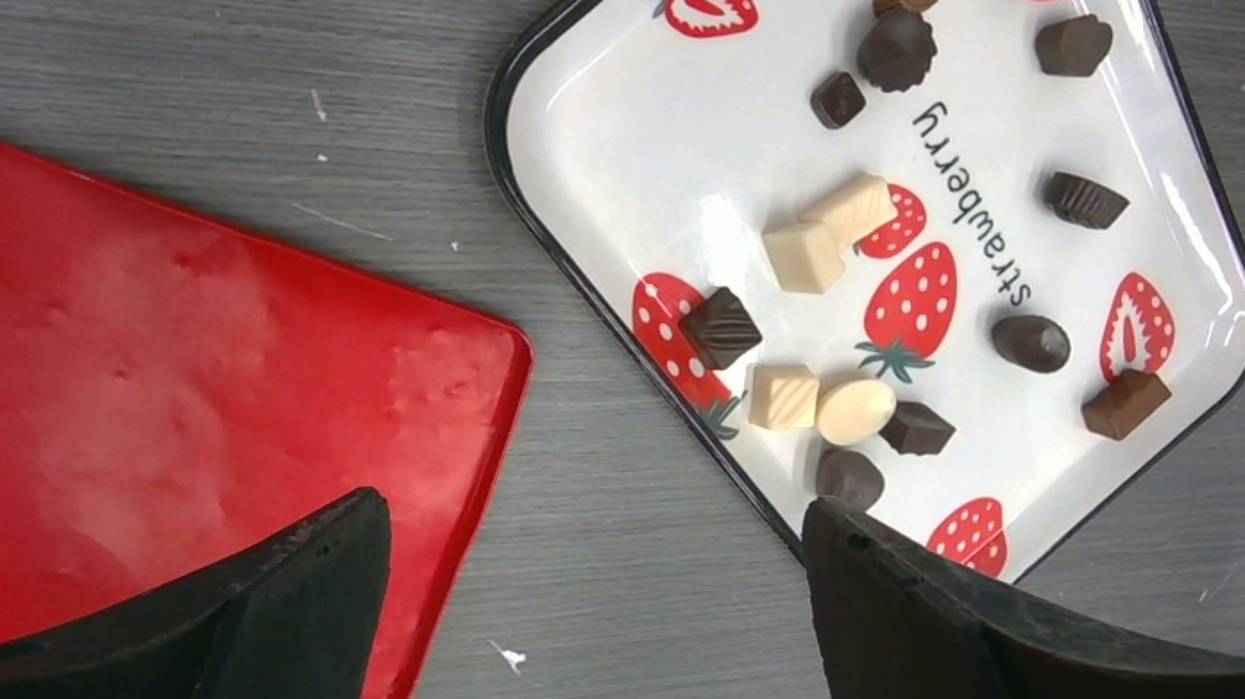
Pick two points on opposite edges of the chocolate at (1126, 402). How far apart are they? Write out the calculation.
True span: about 4.0 cm
Edge pixels: (1093, 431), (1157, 376)
Apparent span = sqrt((1157 - 1093)^2 + (431 - 376)^2) = 84 px
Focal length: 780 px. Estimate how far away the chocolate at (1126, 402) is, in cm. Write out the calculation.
Depth = focal length * true span / apparent span = 780 * 4.0 / 84 = 37.1 cm
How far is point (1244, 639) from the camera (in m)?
0.49
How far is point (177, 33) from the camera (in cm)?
25.4
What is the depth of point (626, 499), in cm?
34.9
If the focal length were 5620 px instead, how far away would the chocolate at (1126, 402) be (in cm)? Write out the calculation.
Depth = focal length * true span / apparent span = 5620 * 4.0 / 84 = 267.6 cm
